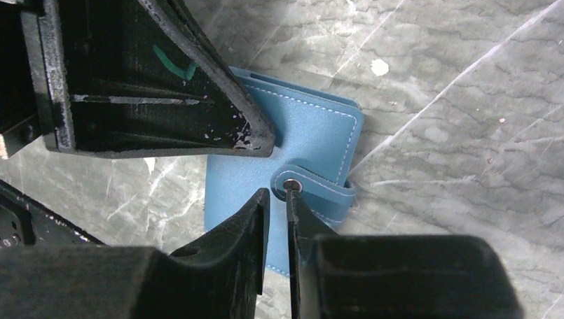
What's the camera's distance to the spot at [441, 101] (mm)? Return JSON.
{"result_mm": 130}
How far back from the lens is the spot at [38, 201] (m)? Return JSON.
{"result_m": 0.292}
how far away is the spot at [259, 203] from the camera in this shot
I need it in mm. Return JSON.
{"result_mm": 130}
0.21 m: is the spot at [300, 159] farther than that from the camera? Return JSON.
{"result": false}
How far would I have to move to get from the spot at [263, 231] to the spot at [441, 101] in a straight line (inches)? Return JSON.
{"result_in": 3.8}
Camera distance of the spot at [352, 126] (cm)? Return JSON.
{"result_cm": 13.2}
